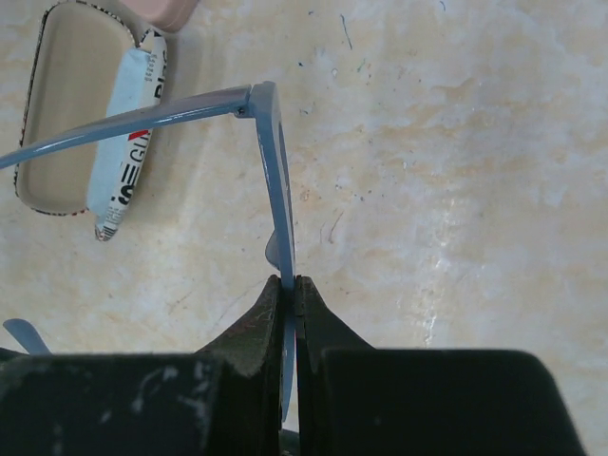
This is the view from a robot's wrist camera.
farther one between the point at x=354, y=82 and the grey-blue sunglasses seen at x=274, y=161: the point at x=354, y=82
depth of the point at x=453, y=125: 26.2 cm
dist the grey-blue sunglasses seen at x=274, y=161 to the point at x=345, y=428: 7.6 cm
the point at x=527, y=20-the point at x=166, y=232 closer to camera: the point at x=527, y=20
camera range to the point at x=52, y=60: 25.8 cm
